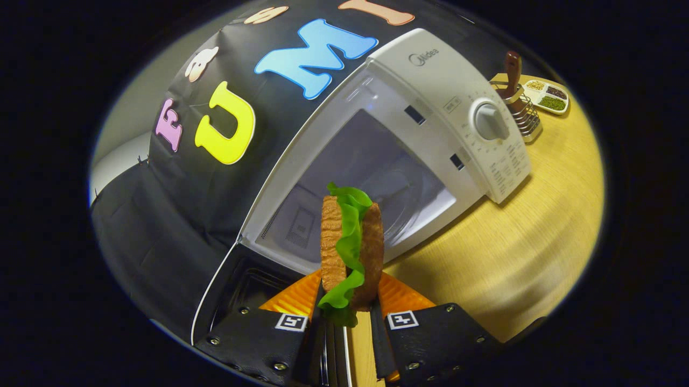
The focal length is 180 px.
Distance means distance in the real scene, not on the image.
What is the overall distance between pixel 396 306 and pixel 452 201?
171 mm

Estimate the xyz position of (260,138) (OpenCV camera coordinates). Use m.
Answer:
(-0.283, -0.221, 0.493)

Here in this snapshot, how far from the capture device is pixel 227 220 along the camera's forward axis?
2.207 feet

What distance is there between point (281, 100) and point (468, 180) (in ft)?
1.770

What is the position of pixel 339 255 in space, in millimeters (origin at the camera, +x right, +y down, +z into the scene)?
(-4, 40, 99)

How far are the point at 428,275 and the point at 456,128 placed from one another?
20.7 centimetres

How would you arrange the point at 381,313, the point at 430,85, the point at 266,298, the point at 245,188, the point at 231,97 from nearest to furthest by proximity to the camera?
the point at 381,313
the point at 430,85
the point at 266,298
the point at 231,97
the point at 245,188

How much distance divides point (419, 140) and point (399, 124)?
26 millimetres

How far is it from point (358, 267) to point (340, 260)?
1.3 centimetres

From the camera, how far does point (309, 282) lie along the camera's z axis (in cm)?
10.9

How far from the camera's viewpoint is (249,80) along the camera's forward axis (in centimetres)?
38.4

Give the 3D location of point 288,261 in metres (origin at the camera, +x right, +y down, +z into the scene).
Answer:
(-0.091, 0.114, 0.244)

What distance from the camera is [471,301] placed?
117 mm

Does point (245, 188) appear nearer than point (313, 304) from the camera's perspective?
No

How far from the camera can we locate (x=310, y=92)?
419 millimetres

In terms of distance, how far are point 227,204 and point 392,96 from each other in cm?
76.9

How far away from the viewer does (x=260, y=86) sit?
0.400 meters

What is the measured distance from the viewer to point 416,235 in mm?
226

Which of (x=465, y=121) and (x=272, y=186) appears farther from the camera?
(x=272, y=186)

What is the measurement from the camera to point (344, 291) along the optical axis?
8.9 centimetres

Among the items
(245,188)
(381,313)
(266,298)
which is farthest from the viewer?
(245,188)

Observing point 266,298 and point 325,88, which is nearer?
point 266,298

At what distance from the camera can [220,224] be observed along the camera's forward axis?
686 millimetres
